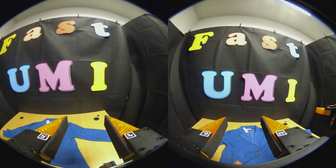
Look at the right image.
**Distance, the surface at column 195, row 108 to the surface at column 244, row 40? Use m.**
Approx. 1.092 metres

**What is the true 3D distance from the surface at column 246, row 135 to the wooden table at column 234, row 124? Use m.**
Approx. 0.243 metres

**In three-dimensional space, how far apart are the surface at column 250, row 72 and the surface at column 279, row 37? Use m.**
Approx. 0.781 metres

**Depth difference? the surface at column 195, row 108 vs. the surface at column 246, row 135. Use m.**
Approx. 0.156 metres

